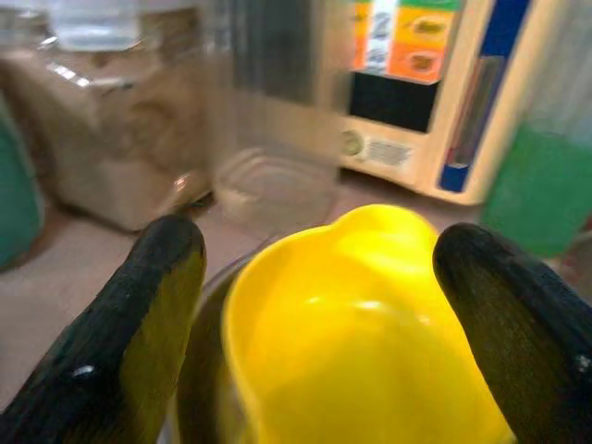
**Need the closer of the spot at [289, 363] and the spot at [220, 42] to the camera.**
The spot at [289, 363].

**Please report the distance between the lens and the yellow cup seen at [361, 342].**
17.7 cm.

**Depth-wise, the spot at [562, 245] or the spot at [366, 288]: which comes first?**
The spot at [366, 288].

